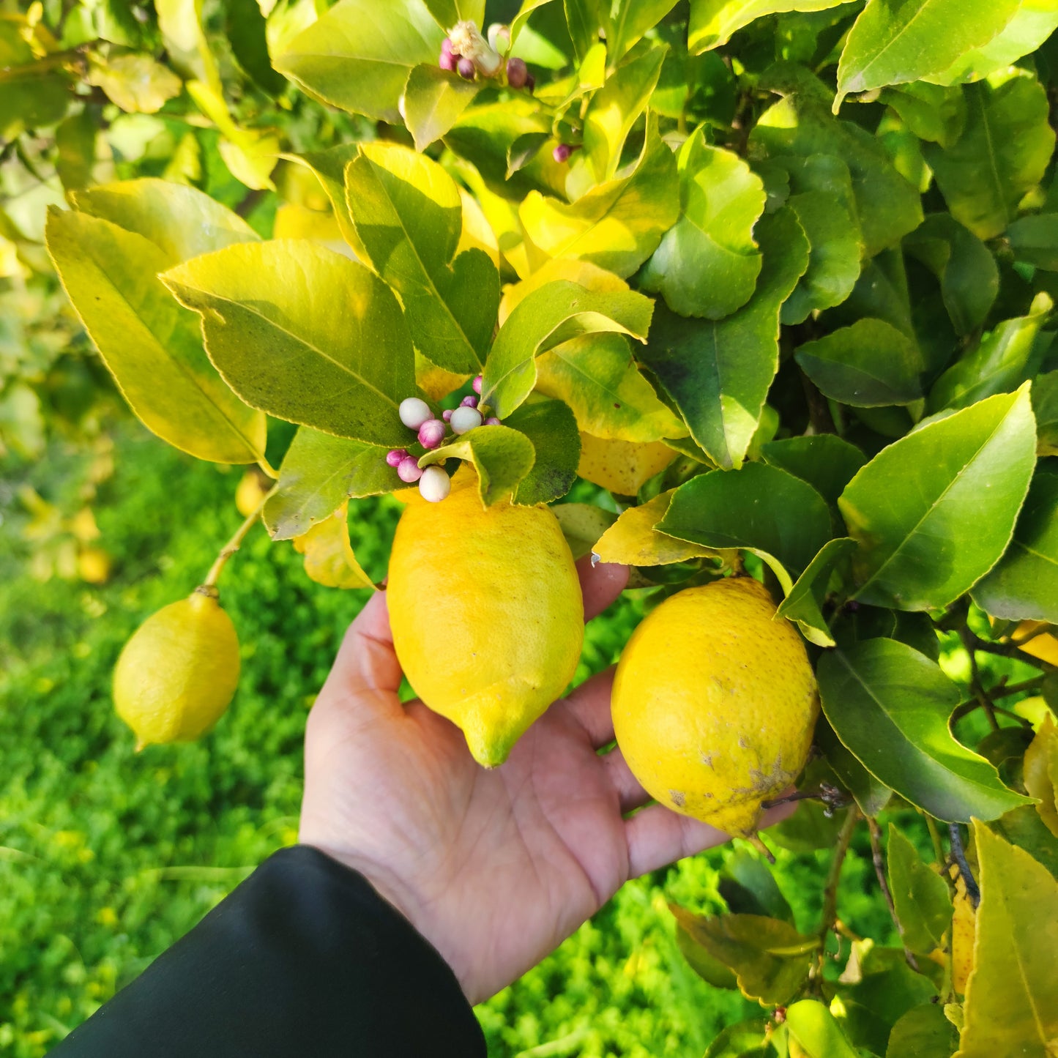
Report the point-to-point distance between the yellow lemon seen at (484,613) and the fruit stem seen at (232,547).
Straight line: 14.6 cm.
farther from camera: point (933,333) or the cluster of flower buds seen at (434,439)?
Point (933,333), it's more distant.
Which of the fruit stem seen at (232,547) and the yellow lemon seen at (484,613) is at the front, depth-wise?
The yellow lemon is in front.
What's the camera depth reading for the green leaf seen at (729,349)?
The camera is 38.7 cm from the green leaf seen at (729,349).
So how far away from us is point (597,248) in this picture?
I'd estimate 38.8 cm.
depth of point (530,821)
It's about 60.7 cm away.
Give me the range from the camera to point (746,892).
56.4 cm from the camera.
Please determine how far apart the green leaf seen at (729,349) and the cluster of flower buds seen at (434,439) are.
Looks like 9.8 cm.
